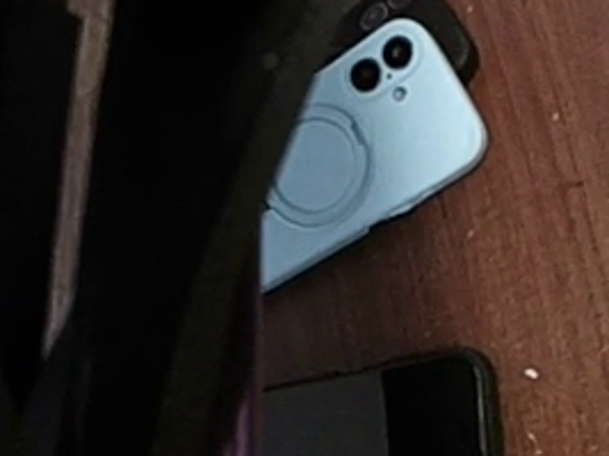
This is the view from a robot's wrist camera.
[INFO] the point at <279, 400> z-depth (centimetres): 33.5
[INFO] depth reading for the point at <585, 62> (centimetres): 30.9
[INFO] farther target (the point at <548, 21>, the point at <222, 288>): point at <548, 21>
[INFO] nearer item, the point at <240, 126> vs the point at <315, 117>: point at <240, 126>
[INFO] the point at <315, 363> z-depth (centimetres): 34.3
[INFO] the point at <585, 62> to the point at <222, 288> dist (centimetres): 28.9
